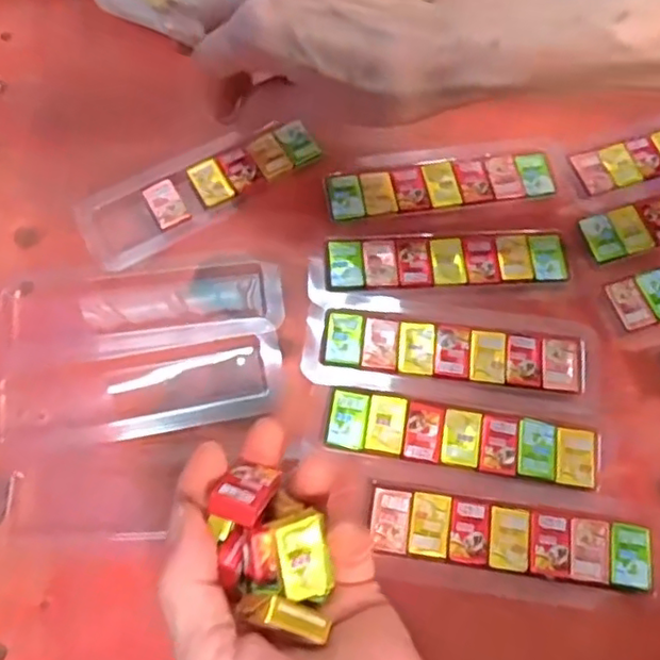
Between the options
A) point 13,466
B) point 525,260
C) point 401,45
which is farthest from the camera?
point 525,260

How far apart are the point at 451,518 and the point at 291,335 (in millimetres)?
110

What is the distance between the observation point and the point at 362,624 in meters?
0.21

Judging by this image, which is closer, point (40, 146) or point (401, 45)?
point (401, 45)

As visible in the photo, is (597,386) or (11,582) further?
(597,386)

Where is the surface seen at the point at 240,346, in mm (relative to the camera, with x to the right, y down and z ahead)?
(-42, 8, 309)

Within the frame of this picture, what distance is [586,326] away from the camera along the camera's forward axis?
12.36 inches

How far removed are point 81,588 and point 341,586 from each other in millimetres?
121

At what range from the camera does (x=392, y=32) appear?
26.0cm

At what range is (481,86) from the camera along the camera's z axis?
0.855 ft

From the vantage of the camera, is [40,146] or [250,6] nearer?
[250,6]

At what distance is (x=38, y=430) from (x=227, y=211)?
137 millimetres

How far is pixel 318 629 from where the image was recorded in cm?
20.5

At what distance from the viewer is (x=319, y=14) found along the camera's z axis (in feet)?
0.87

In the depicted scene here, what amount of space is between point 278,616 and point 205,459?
57mm

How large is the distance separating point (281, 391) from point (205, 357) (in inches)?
1.59

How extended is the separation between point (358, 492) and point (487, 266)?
0.13 metres

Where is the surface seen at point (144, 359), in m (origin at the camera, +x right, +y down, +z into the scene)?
(-0.087, 0.014, 0.309)

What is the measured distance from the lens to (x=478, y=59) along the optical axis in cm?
25.7

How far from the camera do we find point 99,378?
1.001ft

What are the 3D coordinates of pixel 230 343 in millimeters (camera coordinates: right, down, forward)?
(-47, 6, 309)

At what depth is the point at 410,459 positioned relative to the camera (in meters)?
0.29

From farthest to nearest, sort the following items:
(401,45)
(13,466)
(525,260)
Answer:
(525,260), (13,466), (401,45)
